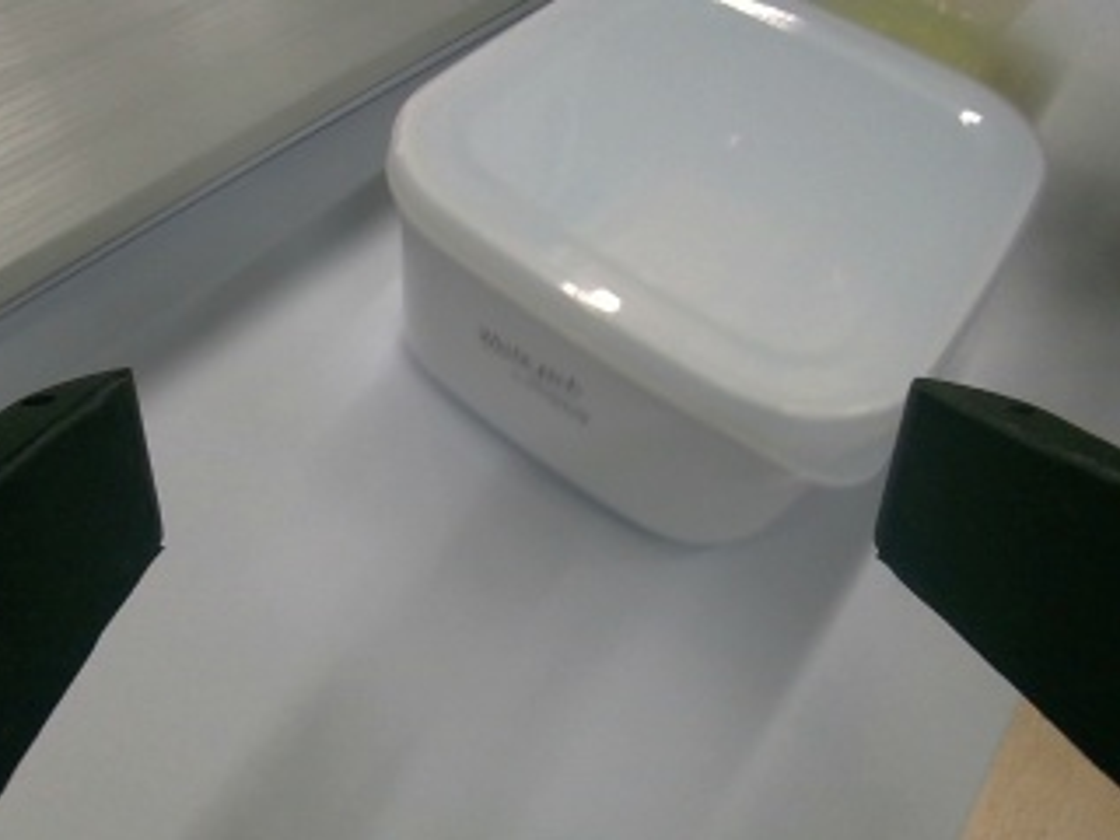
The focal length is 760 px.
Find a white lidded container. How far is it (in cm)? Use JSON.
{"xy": [722, 264], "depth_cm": 13.8}
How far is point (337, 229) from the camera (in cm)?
22.2
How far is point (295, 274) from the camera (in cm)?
21.1
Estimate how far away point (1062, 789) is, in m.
0.154
